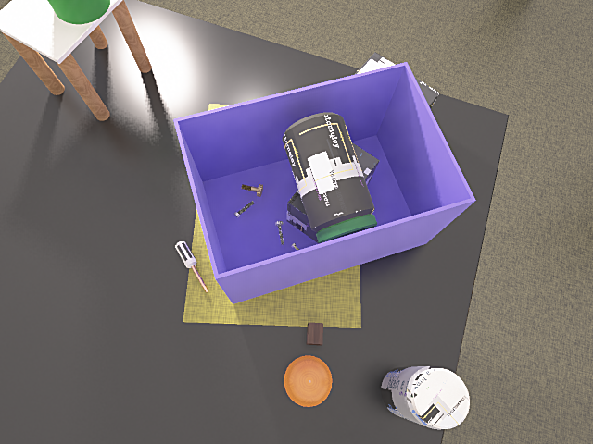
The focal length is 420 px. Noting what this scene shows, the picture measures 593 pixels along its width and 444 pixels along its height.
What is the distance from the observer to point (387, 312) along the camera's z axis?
594mm

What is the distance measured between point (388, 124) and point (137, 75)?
43.2 centimetres

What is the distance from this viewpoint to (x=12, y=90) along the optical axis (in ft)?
2.279

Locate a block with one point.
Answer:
(314,333)

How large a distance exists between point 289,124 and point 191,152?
138 millimetres

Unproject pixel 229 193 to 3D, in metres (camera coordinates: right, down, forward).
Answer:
(-0.103, -0.043, 0.642)

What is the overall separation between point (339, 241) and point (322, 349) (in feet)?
0.652

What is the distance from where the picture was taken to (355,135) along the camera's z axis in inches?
26.16

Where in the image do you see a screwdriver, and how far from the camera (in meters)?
(189,261), 0.590 meters

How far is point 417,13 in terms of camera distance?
1908mm

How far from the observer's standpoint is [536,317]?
1457 mm

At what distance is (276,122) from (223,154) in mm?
90

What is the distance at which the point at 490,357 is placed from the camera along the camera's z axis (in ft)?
4.613

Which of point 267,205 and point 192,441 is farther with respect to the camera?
point 267,205

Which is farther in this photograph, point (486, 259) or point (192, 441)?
point (486, 259)

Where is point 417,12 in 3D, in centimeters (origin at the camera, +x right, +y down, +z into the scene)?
(55.3, -96.0, 191.0)

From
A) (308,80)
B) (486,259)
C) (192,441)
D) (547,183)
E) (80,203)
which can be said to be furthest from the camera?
(547,183)

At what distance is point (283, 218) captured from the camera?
632 millimetres

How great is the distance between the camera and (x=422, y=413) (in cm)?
41.8

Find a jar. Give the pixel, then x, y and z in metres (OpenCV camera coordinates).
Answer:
[329,177], at (0.038, -0.052, 0.480)
